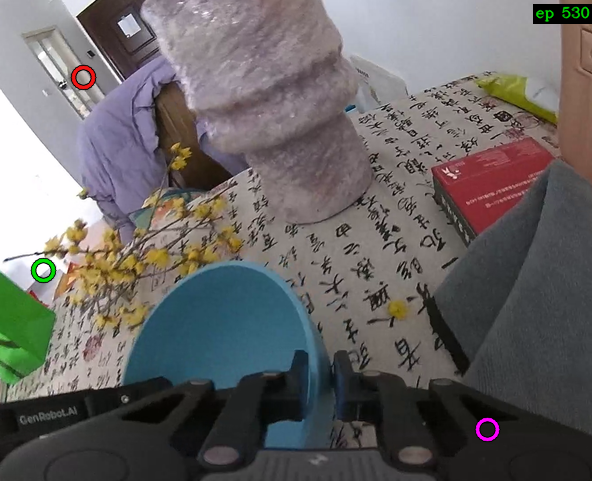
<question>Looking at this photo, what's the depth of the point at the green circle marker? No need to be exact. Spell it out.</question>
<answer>Two hundred sixty-six centimetres</answer>
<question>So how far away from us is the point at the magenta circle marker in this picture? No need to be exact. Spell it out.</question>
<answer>Five centimetres</answer>
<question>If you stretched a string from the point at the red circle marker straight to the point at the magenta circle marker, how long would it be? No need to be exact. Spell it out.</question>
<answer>Four hundred twenty-four centimetres</answer>
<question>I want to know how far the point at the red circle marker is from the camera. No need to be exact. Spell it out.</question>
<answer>Two hundred eighty-seven centimetres</answer>
